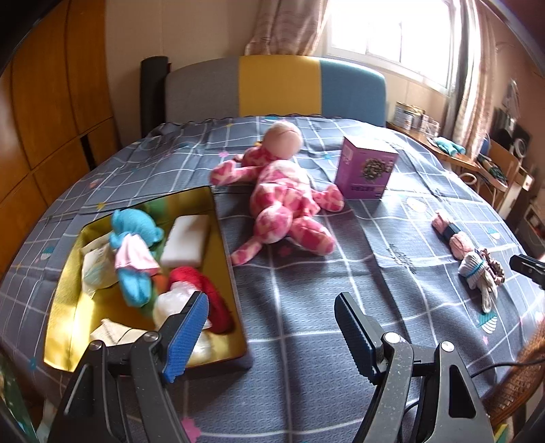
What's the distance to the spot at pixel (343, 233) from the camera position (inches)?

about 12.7 inches

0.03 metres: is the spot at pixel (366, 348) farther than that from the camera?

yes

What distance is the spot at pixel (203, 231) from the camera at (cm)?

about 29.4 centimetres

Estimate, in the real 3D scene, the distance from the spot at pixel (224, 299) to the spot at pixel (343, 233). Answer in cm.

about 20.8 centimetres

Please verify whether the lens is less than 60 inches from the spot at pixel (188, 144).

yes

